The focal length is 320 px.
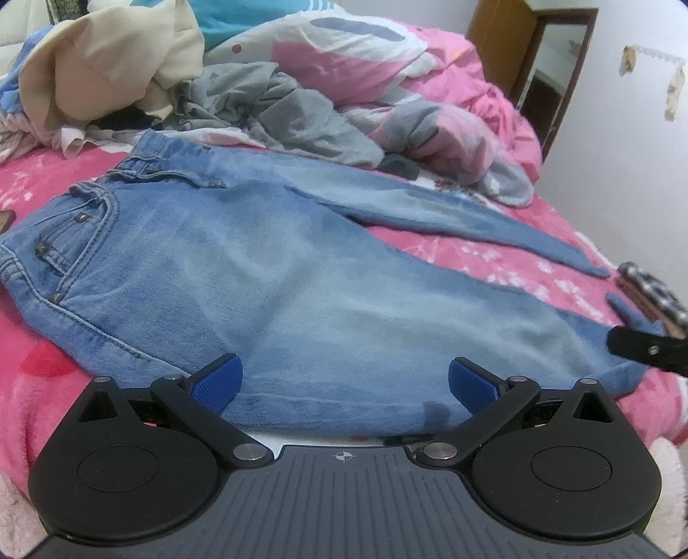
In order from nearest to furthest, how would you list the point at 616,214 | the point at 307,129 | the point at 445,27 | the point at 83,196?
the point at 83,196 → the point at 307,129 → the point at 616,214 → the point at 445,27

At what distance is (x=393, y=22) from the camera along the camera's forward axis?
2.038 ft

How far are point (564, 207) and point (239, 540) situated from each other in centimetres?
223.2

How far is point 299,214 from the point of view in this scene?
0.25 metres

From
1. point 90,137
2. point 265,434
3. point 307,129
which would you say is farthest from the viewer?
point 307,129

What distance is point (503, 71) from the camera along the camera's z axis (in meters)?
2.04

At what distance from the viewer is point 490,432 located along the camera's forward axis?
67 millimetres

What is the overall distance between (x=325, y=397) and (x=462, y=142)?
58.2 centimetres

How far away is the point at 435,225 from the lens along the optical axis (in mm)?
402

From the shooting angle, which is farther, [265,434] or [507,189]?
[507,189]

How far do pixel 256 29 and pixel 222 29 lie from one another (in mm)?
73

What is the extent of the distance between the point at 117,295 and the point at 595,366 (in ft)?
1.28

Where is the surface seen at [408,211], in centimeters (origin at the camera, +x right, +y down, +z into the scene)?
(8.6, -9.8, 43.0)

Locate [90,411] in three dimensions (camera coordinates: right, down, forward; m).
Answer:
(-0.074, 0.037, 0.066)

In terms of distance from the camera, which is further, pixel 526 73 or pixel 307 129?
pixel 526 73

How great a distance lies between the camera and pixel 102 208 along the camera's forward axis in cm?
18.3

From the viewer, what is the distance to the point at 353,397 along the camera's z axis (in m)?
0.16

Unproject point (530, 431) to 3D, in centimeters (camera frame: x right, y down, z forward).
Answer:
(4.4, 3.6, 6.2)

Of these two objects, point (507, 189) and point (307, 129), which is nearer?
point (307, 129)

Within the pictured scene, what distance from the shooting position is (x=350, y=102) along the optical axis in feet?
2.05

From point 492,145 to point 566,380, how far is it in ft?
1.88

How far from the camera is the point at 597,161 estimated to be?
4.583ft

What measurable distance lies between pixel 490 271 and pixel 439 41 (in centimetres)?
77.9
